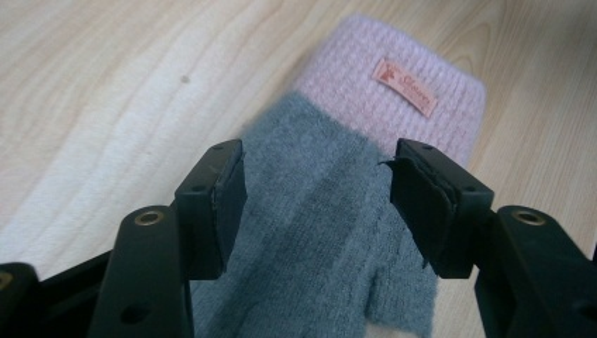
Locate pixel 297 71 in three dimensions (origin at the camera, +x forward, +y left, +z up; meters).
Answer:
(0.167, 0.000, 0.054)

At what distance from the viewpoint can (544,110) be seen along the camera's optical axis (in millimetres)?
197

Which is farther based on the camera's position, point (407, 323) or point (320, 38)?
point (320, 38)

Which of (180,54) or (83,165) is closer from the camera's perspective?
(83,165)

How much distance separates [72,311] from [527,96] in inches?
9.85

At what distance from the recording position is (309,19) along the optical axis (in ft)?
0.588

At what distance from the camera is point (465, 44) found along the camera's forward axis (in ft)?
0.657

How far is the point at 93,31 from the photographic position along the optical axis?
0.149 meters

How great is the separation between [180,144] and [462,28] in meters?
0.195

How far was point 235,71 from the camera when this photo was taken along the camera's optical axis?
159 mm

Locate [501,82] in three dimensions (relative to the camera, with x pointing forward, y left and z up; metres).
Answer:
(0.197, -0.132, 0.056)

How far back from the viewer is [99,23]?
0.494ft

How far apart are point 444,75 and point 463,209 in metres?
0.086

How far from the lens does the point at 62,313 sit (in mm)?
60

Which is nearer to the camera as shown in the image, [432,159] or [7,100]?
[432,159]

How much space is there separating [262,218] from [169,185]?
46mm

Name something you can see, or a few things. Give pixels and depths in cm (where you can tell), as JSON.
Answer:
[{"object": "small tan label", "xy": [404, 88], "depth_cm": 13.1}, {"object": "knitted glove", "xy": [338, 233]}]

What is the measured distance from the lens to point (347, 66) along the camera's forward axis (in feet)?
0.430
